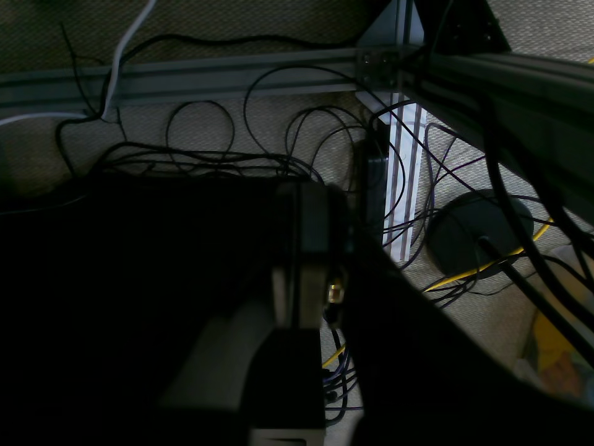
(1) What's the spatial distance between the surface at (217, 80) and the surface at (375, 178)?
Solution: Approximately 0.315 metres.
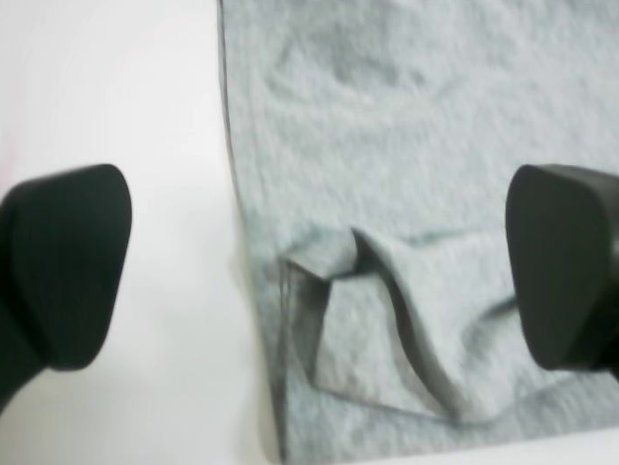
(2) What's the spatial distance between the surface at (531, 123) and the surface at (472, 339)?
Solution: Approximately 0.141 metres.
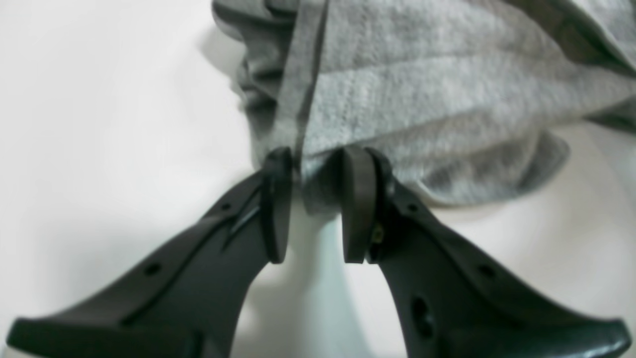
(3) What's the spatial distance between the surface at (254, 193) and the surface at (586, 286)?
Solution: Approximately 0.152 metres.
